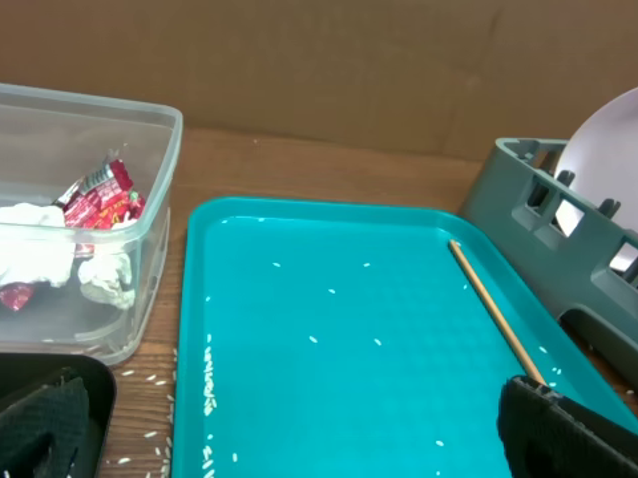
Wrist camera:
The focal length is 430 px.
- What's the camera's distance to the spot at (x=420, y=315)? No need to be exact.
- 36 centimeters
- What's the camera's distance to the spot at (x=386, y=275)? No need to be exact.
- 39 centimeters
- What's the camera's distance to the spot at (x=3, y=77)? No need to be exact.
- 52 centimeters
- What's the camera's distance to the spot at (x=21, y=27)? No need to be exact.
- 49 centimeters
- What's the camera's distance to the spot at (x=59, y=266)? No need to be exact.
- 23 centimeters
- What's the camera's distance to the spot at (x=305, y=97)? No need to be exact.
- 58 centimeters
